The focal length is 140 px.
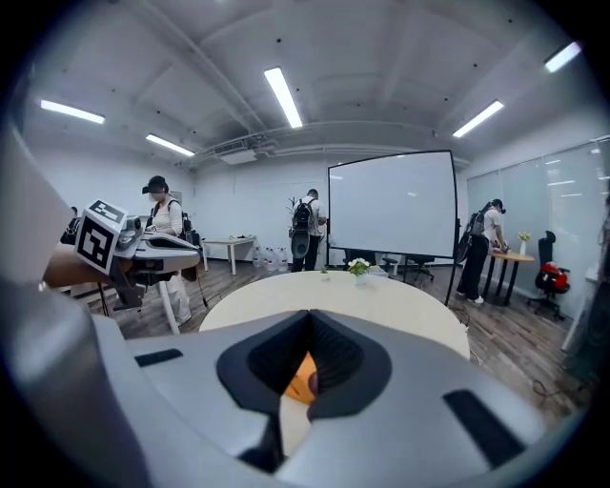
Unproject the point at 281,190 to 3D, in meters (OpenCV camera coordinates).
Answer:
(-0.735, -1.308, 3.543)

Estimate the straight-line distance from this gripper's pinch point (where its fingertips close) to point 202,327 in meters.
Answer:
0.503

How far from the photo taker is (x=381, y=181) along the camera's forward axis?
1166mm

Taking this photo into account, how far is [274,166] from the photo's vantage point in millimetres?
3556

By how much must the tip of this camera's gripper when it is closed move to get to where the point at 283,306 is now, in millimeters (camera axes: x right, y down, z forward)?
(-103, 219, 451)

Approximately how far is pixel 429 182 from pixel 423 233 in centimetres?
43.1

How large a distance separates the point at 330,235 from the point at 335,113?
10.096ft

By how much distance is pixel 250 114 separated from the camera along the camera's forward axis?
238.0cm

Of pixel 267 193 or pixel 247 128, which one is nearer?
pixel 247 128

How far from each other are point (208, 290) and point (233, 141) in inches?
124.35

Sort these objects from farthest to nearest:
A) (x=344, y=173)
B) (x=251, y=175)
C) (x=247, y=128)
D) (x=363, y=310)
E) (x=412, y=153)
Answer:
(x=251, y=175) → (x=247, y=128) → (x=344, y=173) → (x=412, y=153) → (x=363, y=310)

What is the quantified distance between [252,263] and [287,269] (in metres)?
1.172

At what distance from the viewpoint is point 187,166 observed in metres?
3.699

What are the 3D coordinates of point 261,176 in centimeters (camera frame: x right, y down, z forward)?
(-133.2, -176.0, 363.7)

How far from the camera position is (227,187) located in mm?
3855

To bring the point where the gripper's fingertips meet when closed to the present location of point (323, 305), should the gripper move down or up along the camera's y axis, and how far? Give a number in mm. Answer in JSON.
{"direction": "down", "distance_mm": 218}

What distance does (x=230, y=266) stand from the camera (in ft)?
11.725

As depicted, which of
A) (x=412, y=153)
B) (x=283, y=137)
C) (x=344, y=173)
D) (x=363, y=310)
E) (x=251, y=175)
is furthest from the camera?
(x=251, y=175)

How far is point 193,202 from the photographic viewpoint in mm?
4143

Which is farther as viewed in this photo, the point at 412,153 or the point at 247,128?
the point at 247,128

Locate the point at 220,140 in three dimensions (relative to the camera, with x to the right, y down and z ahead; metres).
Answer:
(-2.492, -2.794, 3.127)

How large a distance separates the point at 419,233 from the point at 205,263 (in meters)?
4.183

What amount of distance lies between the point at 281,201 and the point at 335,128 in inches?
88.45

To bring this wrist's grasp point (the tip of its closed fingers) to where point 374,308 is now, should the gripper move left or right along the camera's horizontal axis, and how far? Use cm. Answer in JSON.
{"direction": "right", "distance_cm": 26.6}

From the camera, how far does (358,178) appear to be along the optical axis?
1.291 m

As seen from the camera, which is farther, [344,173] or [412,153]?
[344,173]

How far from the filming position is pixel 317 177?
3365 millimetres
